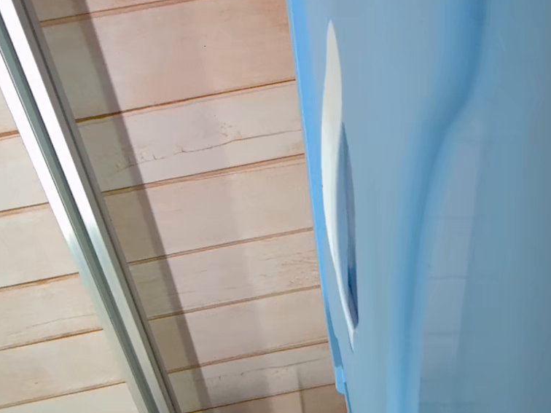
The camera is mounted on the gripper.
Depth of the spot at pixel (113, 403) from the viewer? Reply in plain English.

That's 22.5in.

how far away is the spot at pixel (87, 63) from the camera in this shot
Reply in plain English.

About 15.1in from the camera.

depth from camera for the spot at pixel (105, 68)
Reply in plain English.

I'd say 15.2in.

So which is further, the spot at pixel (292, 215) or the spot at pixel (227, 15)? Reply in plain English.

Probably the spot at pixel (292, 215).

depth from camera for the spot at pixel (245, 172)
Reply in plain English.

Close to 17.3in.

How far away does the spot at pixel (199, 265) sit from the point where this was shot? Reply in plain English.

The camera is 19.2in from the spot at pixel (199, 265).

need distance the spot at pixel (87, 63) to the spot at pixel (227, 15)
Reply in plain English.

Around 4.5in.

